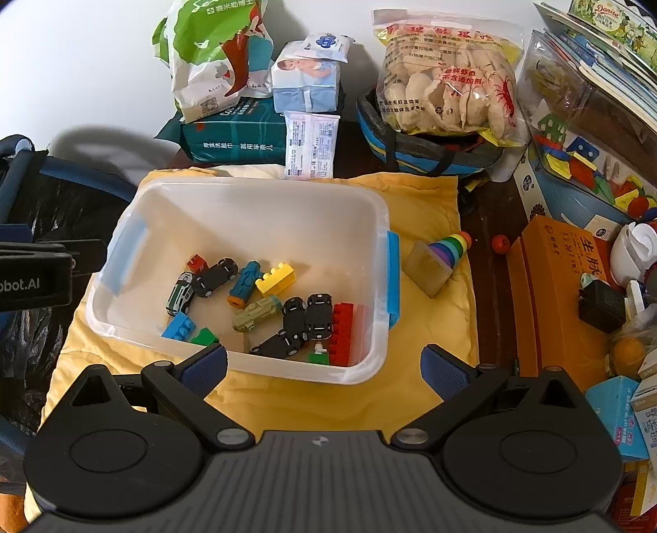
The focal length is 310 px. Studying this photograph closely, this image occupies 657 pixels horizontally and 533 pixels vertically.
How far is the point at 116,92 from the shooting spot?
1.915 ft

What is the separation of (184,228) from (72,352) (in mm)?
264

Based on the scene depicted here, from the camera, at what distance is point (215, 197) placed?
31.7 cm

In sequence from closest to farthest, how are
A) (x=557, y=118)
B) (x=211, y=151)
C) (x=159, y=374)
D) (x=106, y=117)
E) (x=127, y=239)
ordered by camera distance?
(x=159, y=374) → (x=127, y=239) → (x=557, y=118) → (x=211, y=151) → (x=106, y=117)

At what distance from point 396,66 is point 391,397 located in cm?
47.4

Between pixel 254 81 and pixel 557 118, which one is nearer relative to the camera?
pixel 557 118

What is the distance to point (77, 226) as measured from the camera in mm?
689

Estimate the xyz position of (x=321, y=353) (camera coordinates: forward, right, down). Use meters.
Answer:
(0.328, -0.004, 0.087)

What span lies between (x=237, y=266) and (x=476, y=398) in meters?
0.377

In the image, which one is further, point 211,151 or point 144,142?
point 144,142

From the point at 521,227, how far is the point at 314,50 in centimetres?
48.2

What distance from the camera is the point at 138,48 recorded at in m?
0.472

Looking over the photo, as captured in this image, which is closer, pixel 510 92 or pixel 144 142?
pixel 510 92

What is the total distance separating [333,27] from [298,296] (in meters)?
0.502

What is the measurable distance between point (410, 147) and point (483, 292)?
0.796ft

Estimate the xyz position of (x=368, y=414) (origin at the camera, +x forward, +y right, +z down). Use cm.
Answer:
(31.5, 4.8, 15.8)

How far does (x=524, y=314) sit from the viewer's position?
14.58 inches

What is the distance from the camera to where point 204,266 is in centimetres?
39.6

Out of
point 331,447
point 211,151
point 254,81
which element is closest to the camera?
point 331,447

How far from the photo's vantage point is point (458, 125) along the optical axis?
39.6cm

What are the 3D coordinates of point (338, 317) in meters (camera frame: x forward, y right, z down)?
(0.361, 0.016, 0.052)

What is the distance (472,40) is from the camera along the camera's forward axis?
0.346 metres

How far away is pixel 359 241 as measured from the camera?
1.129 ft
